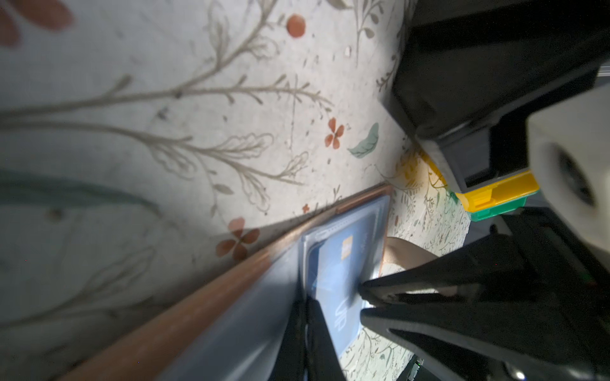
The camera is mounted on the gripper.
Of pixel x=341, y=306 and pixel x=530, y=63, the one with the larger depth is pixel x=341, y=306.
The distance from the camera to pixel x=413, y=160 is 16 centimetres.
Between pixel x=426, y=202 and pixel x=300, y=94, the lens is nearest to pixel x=300, y=94.
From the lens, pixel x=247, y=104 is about 6 centimetres away.
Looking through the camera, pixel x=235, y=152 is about 6 centimetres away.
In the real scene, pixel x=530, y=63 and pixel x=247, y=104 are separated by 10 centimetres, point to point.
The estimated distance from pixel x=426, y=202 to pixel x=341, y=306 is 16 centimetres.
